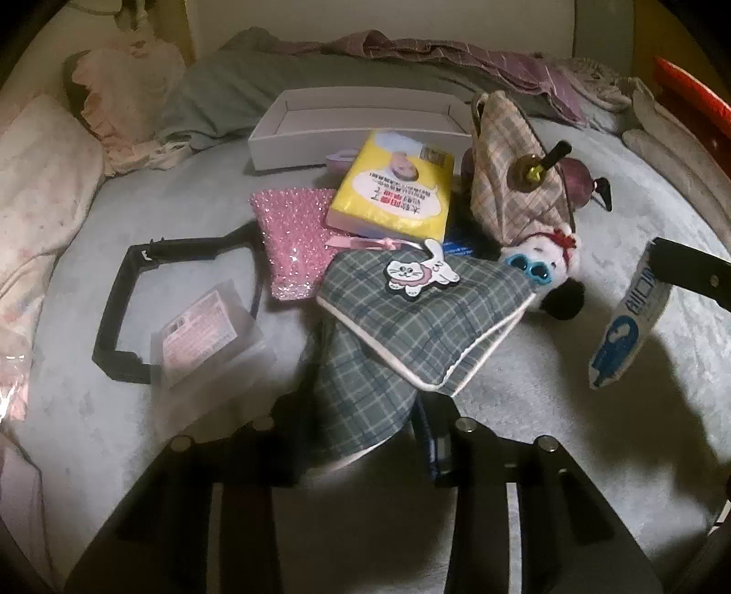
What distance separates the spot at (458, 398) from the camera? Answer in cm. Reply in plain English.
In this image, the depth of the spot at (458, 398) is roughly 12.0 cm.
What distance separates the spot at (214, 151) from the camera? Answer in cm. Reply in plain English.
In this image, the depth of the spot at (214, 151) is roughly 34.0 cm.
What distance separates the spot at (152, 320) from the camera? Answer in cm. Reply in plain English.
In this image, the depth of the spot at (152, 320) is roughly 15.8 cm.
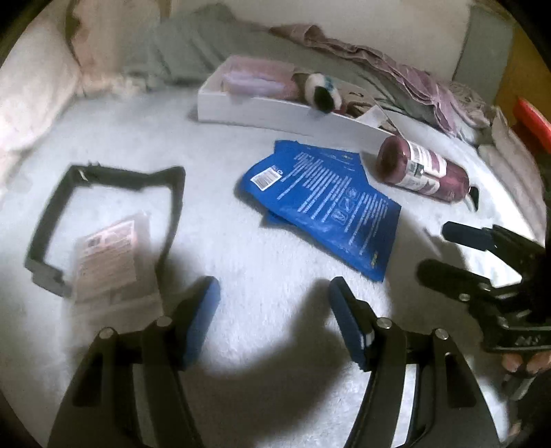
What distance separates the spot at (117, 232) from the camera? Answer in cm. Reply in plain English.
In this image, the depth of the spot at (117, 232) is roughly 11.1 cm.
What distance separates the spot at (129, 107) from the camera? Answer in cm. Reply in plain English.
In this image, the depth of the spot at (129, 107) is roughly 24.5 cm.
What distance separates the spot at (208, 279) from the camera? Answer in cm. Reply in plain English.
In this image, the depth of the spot at (208, 279) is roughly 10.8 cm.
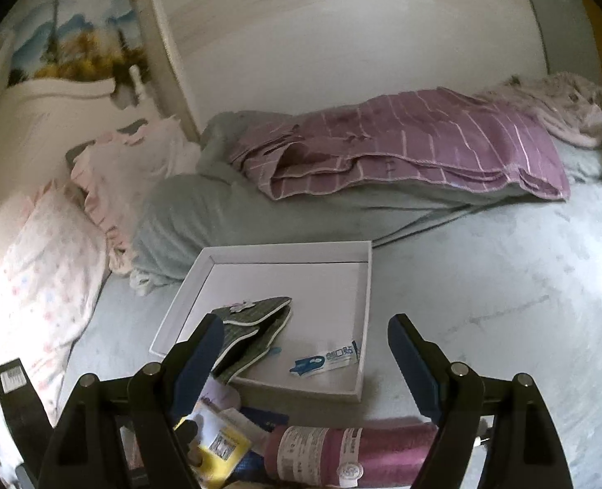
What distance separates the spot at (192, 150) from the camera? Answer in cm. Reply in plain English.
In this image, the depth of the spot at (192, 150) is roughly 100.0 cm.
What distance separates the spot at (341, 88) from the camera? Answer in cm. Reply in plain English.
In this image, the depth of the spot at (341, 88) is roughly 91.6 cm.
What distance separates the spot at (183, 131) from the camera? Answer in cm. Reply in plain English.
In this image, the depth of the spot at (183, 131) is roughly 105.7 cm.
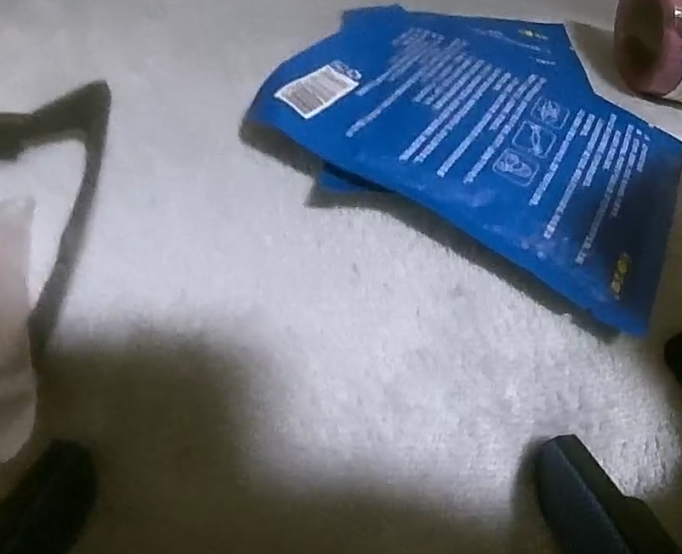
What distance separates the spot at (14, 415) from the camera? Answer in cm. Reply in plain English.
In this image, the depth of the spot at (14, 415) is roughly 8.1 cm.
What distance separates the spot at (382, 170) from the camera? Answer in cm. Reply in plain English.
In this image, the depth of the spot at (382, 170) is roughly 13.3 cm.
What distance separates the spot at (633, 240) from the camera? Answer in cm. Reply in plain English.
In this image, the depth of the spot at (633, 240) is roughly 12.7 cm.
